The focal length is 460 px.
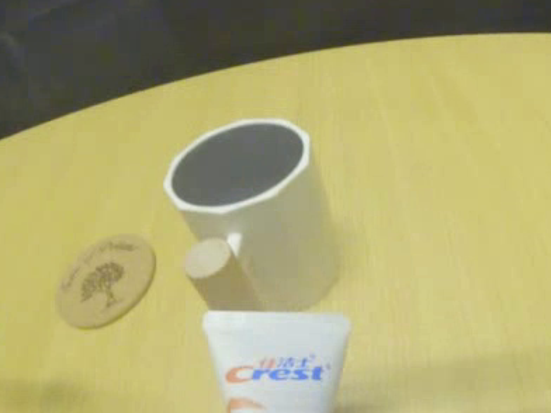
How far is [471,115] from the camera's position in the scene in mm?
369

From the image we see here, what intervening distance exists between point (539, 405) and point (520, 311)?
0.206 feet

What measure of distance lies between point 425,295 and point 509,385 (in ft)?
0.255

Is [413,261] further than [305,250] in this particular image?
Yes

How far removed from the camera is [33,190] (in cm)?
48.1

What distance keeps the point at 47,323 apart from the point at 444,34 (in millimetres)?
627

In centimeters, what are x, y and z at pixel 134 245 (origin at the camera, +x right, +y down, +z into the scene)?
(-11.2, 3.2, 34.8)

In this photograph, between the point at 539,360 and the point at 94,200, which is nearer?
the point at 539,360

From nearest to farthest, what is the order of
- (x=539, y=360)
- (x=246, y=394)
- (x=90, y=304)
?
1. (x=246, y=394)
2. (x=539, y=360)
3. (x=90, y=304)

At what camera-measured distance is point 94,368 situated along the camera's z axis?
0.880ft

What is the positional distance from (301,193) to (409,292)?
9.8 centimetres

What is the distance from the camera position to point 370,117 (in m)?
0.403

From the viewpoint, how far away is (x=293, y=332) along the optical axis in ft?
0.451

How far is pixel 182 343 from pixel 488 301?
188 mm

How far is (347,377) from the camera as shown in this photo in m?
0.222

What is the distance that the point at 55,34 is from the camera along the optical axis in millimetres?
648

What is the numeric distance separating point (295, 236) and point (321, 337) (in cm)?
9.4

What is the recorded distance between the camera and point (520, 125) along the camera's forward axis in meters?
0.343

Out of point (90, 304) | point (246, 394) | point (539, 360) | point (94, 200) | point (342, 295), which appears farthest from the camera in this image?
point (94, 200)

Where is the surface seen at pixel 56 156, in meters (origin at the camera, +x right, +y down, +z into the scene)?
(-0.275, -0.081, 0.527)

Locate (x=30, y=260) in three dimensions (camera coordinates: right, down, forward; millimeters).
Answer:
(-231, 49, 380)

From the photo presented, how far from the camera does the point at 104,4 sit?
24.08 inches
